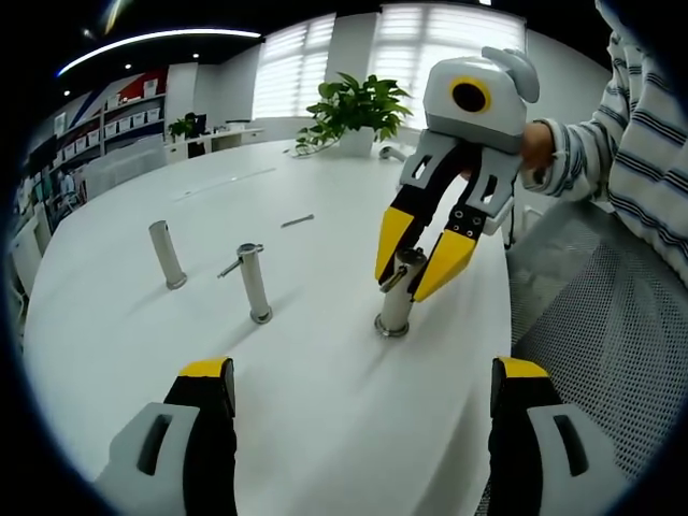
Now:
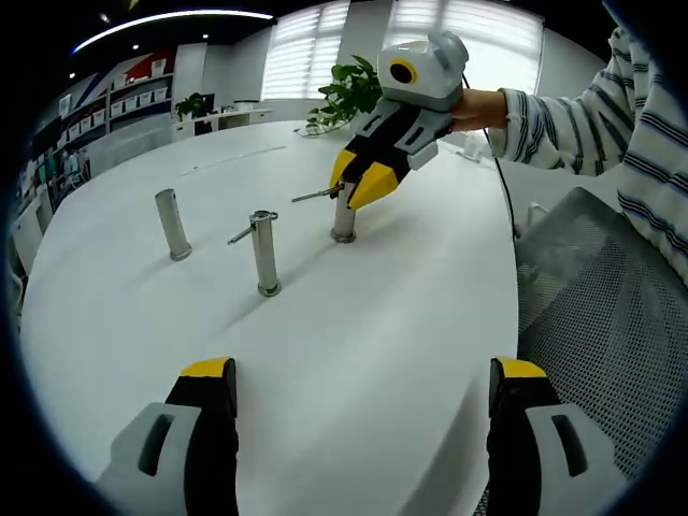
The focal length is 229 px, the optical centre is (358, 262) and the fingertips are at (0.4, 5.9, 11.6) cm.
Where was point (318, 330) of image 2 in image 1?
[309, 353]
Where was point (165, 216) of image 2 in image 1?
[158, 247]
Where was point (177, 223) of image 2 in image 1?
[171, 254]
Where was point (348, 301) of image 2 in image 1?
[338, 323]
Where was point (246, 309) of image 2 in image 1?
[240, 336]
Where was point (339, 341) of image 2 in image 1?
[329, 362]
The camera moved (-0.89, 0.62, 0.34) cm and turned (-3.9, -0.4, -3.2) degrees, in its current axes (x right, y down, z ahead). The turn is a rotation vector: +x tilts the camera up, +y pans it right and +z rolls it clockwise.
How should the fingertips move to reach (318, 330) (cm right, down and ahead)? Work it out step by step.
Match in image 1: (309, 353)
Lens distortion: too large to triangulate
Depth ≈ 14.7 cm
Right of the camera ≈ -2.7 cm
Down from the camera ≈ 4.5 cm
Offset = (right, down, depth) - fingertips = (-2.7, 4.5, 14.7) - (0.4, 5.9, 11.6) = (-3.1, -1.4, 3.1) cm
Between the fingers? no
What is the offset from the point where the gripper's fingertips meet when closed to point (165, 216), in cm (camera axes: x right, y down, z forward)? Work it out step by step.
Match in image 1: (158, 247)
Lens distortion: too large to triangulate
Depth ≈ 14.0 cm
Right of the camera ≈ -16.6 cm
Down from the camera ≈ -4.0 cm
Offset = (right, down, depth) - fingertips = (-16.6, -4.0, 14.0) - (0.4, 5.9, 11.6) = (-17.0, -9.9, 2.4) cm
Between the fingers? no
